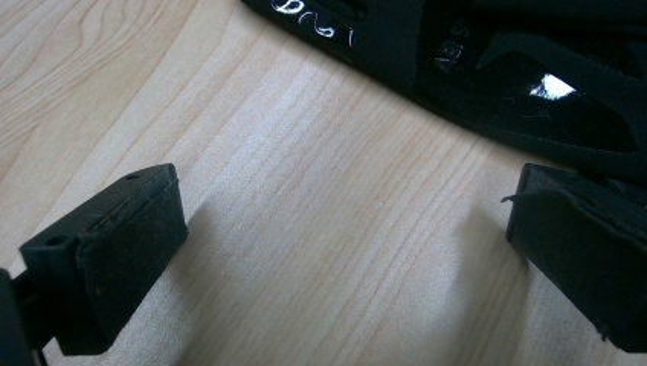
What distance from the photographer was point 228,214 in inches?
3.86

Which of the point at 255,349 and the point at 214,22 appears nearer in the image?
the point at 255,349

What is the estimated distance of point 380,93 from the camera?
0.114 meters

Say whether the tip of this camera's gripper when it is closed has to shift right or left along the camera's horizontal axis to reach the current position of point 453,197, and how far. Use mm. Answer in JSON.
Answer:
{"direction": "right", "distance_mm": 30}

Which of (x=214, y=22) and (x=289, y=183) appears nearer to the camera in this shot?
(x=289, y=183)

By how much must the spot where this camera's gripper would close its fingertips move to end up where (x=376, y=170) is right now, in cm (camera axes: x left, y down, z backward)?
(-0.6, -0.6, 0.8)

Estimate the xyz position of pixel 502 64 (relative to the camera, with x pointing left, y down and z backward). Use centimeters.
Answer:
(-5.7, -3.8, -10.5)

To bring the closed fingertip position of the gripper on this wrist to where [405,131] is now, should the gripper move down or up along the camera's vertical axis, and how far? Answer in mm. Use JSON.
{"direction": "up", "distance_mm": 19}

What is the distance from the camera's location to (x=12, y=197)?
0.326 ft

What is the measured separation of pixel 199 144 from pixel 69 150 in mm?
42

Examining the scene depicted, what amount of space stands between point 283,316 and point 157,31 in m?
0.113

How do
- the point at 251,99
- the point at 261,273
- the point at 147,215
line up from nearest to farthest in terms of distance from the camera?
1. the point at 147,215
2. the point at 261,273
3. the point at 251,99

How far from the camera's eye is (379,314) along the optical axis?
8.8cm

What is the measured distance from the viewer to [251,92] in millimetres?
114

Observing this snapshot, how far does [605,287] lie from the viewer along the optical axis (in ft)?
0.200

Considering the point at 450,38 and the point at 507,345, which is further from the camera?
the point at 450,38

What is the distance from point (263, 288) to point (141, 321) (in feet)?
0.108

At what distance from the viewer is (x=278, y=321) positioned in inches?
3.44

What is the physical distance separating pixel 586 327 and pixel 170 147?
13.1cm

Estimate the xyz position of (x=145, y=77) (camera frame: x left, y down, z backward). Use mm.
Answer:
(63, -38, -117)

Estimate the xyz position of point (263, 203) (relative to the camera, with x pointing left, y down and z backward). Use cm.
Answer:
(1.8, 0.6, -9.9)

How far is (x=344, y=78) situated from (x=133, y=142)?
7.3cm

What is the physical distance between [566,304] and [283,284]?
0.077 meters

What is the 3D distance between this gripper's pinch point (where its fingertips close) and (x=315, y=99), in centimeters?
3.3

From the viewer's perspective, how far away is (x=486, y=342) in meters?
0.086

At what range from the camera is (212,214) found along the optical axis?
0.322ft

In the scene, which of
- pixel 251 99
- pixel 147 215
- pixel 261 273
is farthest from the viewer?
pixel 251 99
